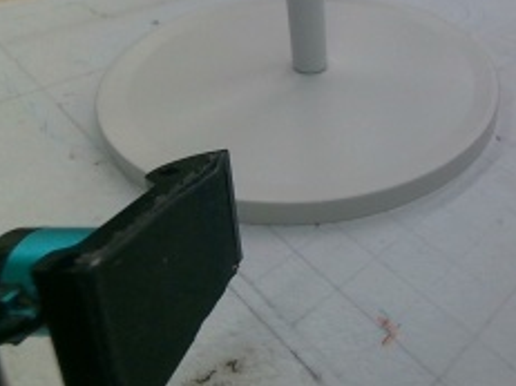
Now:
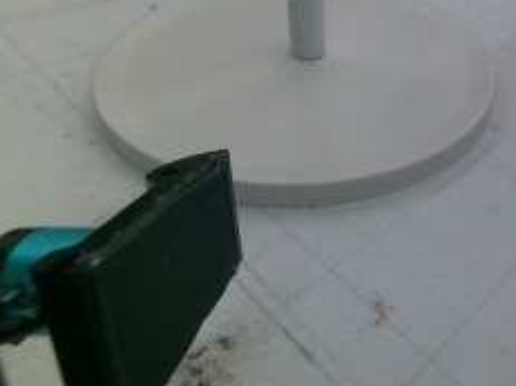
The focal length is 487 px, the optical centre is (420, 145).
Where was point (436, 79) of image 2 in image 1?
[438, 90]
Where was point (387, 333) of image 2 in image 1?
[394, 352]
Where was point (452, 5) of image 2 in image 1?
[452, 13]
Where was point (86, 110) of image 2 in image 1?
[90, 130]
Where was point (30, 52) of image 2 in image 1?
[34, 72]
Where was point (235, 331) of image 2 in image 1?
[243, 353]
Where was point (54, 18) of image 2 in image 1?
[57, 37]
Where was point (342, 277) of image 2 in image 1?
[349, 296]
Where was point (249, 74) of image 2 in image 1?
[251, 90]
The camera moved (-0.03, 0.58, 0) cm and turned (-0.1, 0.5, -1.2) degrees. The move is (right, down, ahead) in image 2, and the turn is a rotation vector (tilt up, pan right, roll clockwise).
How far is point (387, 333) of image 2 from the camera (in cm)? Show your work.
Same point in image 1: (394, 352)
Lens distortion: small
With the camera's turn undone = (394, 352) rotated by (0.1, -0.5, 1.2) degrees = (385, 350)
Disparity in y = 350 − 333 = 17 px
Pixels from centre = 350 − 145 = 205 px
Depth = (focal length × move down − pixels from centre × move ahead) / disparity = (487 × 0.58 − 205 × 0) / 17 = (282.46 − 0) / 17 = 282.46 / 17 = 16.6 cm
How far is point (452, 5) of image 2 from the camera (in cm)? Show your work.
Same point in image 1: (452, 13)
Lens distortion: small
With the camera's turn undone = (452, 13) rotated by (0.1, -0.5, 1.2) degrees = (451, 13)
Disparity in y = 13 − 5 = 8 px, too small to triangulate
Depth by eye ≈ 37.2 cm
